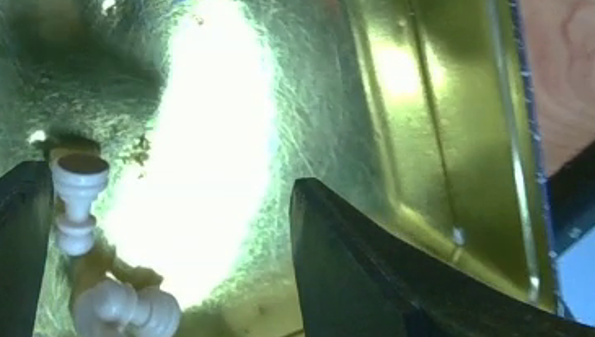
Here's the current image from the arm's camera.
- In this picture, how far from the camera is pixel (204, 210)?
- 8.6 inches
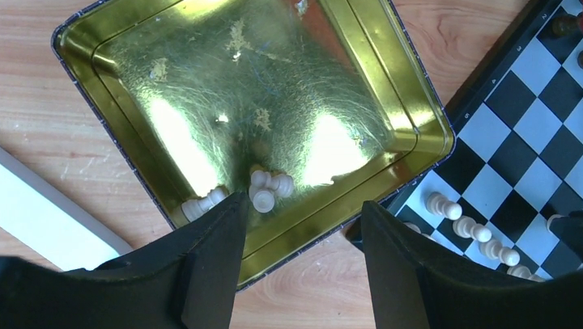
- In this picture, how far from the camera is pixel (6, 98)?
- 8.7 inches
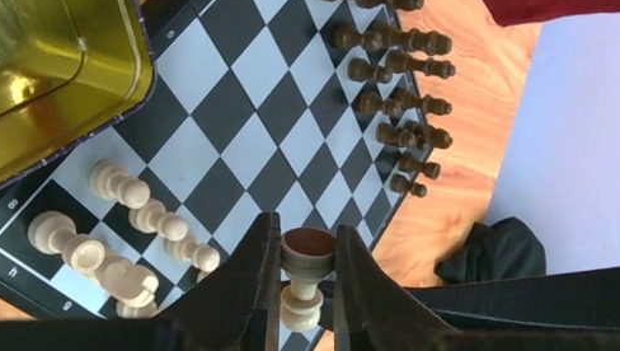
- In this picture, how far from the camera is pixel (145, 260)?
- 10.4 inches
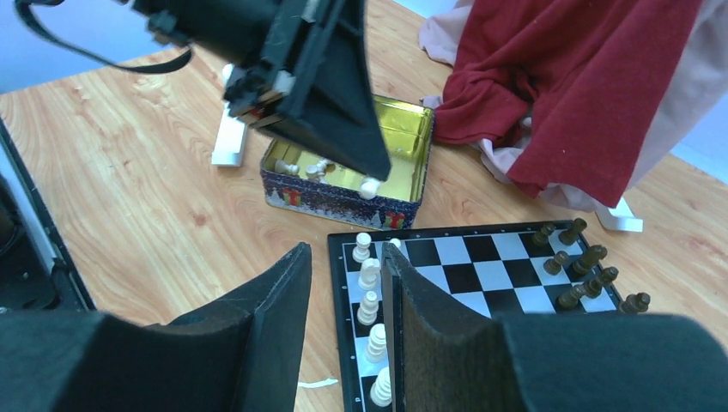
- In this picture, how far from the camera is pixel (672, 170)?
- 20.6 inches
